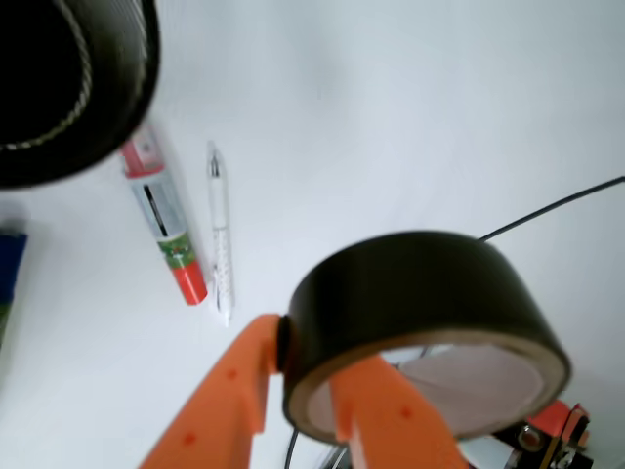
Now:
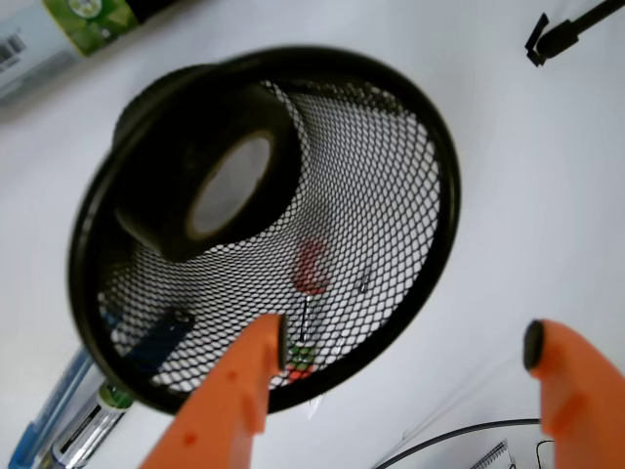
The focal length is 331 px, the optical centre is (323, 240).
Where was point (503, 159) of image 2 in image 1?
[305, 22]
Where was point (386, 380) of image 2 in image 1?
[296, 273]
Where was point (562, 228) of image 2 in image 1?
[398, 89]
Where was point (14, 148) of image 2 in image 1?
out of view
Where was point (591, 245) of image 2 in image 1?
[435, 104]
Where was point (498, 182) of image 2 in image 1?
[312, 47]
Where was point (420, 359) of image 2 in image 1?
[321, 245]
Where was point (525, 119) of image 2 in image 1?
out of view
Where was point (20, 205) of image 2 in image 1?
out of view
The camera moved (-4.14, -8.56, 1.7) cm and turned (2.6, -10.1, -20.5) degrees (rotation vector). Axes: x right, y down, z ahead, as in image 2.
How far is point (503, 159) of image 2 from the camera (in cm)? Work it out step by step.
In image 1: (305, 22)
Lens distortion: small
Without the rotation = (305, 22) rotated by (-2.6, 10.1, 20.5) degrees = (437, 55)
Disparity in y = 55 - 159 = -104 px
Pixels from centre = 55 - 240 = -185 px
Depth = (focal length · move down - pixels from centre · move ahead) / disparity = (331 · (-8.56) - (-185) · 1.7) / (-104) = (-2833.36 - (-314.5)) / (-104) = -2518.86 / (-104) = 24.2 cm
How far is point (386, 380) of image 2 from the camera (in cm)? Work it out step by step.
In image 1: (296, 273)
Lens distortion: small
Without the rotation = (296, 273) rotated by (-2.6, 10.1, 20.5) degrees = (341, 287)
Disparity in y = 287 - 380 = -93 px
Pixels from centre = 287 - 240 = 47 px
Depth = (focal length · move down - pixels from centre · move ahead) / disparity = (331 · (-8.56) - 47 · 1.7) / (-93) = (-2833.36 - 79.9) / (-93) = -2913.26 / (-93) = 31.3 cm
